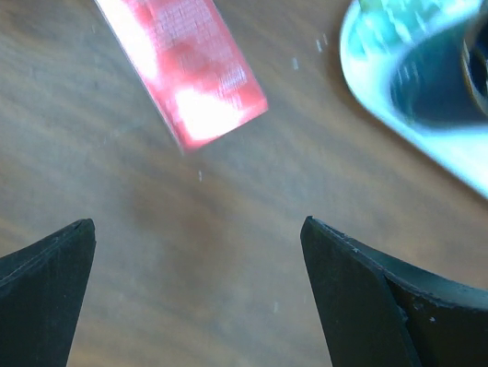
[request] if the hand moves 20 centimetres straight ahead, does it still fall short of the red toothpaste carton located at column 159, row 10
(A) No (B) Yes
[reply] (A) No
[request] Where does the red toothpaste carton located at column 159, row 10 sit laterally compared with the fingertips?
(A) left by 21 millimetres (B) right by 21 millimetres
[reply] (A) left by 21 millimetres
